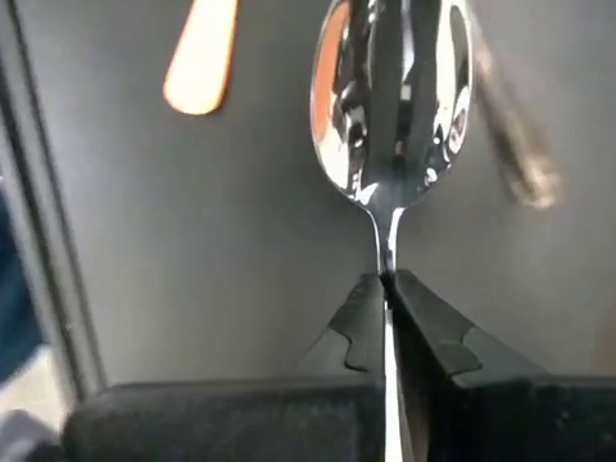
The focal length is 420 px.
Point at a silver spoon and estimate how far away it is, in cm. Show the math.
Position in the image: (390, 98)
Opposite edges: (313, 139), (462, 139)
Span in pixels = 462 − 313 = 149 px
Actual span ≈ 3.9 cm
Distance = focal length × actual span ÷ span in pixels = 420 × 3.9 ÷ 149 = 11.0 cm
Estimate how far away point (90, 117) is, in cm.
15.4
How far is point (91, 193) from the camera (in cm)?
16.3
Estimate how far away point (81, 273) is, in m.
0.17
